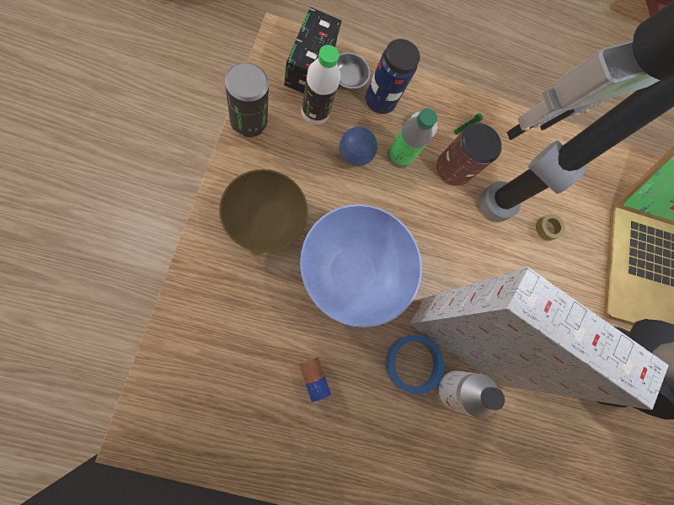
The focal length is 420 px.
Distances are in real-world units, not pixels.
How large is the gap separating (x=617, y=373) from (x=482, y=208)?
40.3cm

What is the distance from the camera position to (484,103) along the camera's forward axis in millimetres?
855

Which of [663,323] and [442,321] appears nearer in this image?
[442,321]

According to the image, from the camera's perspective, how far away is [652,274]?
82.1 cm

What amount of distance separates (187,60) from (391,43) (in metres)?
1.352

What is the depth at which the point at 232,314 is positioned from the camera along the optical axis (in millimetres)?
676

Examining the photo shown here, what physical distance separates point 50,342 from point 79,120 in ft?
2.733

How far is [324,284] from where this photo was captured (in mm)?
704

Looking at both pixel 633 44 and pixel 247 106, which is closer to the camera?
pixel 633 44

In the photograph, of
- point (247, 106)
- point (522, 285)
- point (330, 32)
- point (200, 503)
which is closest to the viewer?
point (522, 285)

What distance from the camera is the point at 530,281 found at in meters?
0.451

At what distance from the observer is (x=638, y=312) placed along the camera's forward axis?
0.798 m

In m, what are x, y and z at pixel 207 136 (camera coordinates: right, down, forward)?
(-0.520, -0.465, 1.679)

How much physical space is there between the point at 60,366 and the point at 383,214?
4.332ft

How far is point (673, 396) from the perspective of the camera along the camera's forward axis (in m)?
0.611

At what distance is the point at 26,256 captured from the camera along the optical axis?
1.465 m

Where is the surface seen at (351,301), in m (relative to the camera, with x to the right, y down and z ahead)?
(0.025, 0.083, 0.707)
